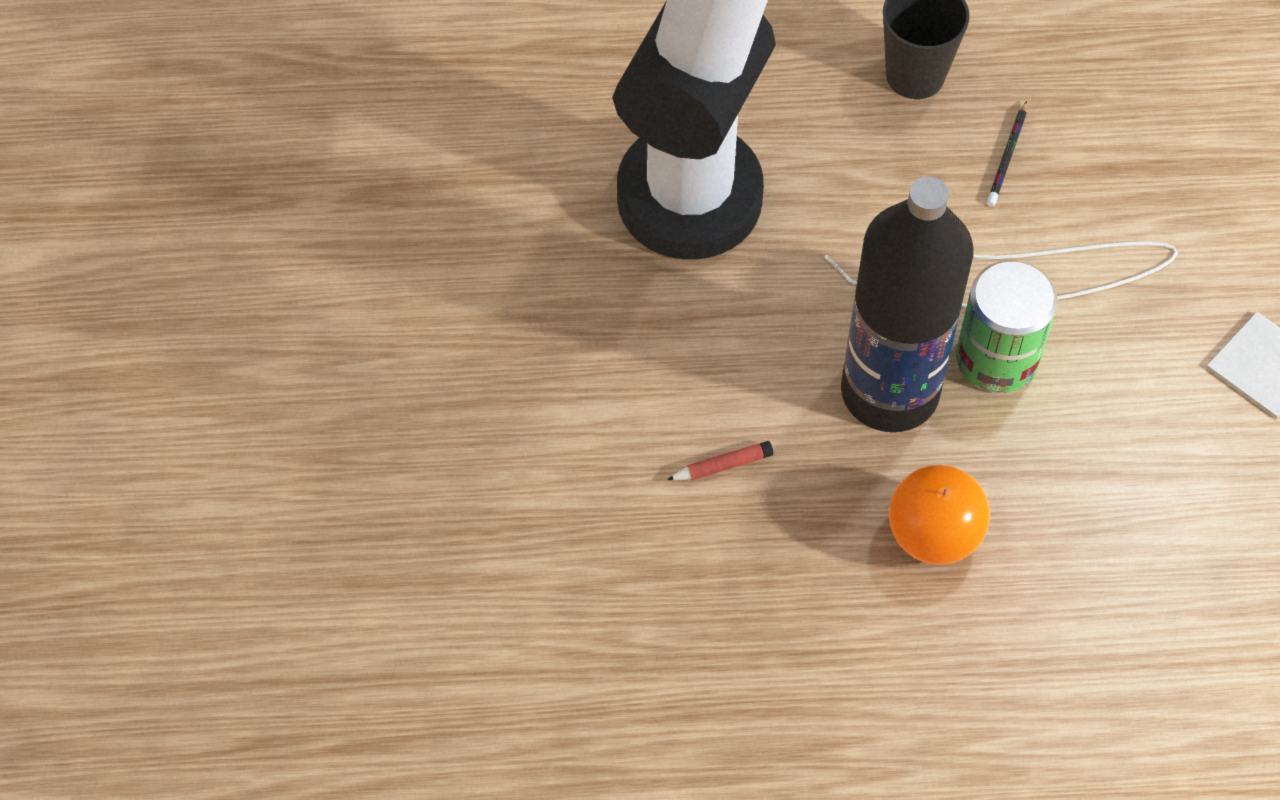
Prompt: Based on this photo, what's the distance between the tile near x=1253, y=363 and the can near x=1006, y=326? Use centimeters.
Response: 26 centimetres

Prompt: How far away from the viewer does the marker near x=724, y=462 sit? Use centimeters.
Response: 206 centimetres

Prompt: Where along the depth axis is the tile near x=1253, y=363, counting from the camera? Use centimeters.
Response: 211 centimetres

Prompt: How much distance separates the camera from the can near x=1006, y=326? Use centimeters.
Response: 201 centimetres

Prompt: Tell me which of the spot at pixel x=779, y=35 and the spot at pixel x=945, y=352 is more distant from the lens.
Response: the spot at pixel x=779, y=35

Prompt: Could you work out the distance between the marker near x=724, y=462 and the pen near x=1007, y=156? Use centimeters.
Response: 42 centimetres

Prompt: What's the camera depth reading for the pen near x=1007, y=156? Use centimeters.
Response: 222 centimetres

